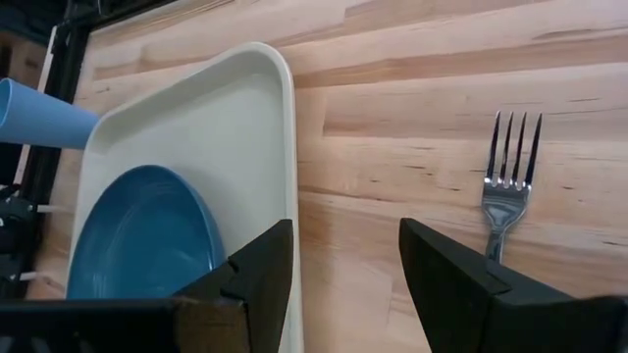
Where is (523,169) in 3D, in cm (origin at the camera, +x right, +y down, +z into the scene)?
(11.9, -0.5, 18.5)

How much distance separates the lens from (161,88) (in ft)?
1.201

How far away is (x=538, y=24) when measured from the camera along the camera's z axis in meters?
0.195

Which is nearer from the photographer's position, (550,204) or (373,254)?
(550,204)

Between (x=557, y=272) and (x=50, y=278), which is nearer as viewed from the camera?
(x=557, y=272)

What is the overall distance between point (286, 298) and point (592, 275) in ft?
0.539

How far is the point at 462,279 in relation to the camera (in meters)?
0.068

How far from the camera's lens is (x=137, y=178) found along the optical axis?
0.341 meters

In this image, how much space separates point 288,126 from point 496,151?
15.1 cm

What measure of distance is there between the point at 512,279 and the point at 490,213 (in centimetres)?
13.9

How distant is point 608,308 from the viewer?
38 mm

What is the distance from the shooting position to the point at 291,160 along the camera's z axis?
10.09 inches

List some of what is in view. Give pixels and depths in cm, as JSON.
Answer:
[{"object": "light-blue cup", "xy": [28, 112], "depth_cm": 39.6}, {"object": "fork", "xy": [505, 203], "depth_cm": 18.6}]

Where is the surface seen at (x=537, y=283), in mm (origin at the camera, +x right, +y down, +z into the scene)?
(44, 22, 64)

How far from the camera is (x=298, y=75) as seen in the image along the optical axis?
0.289m

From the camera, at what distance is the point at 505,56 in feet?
0.658

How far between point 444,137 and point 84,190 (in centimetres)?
45.9

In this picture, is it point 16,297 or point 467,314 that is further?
point 16,297
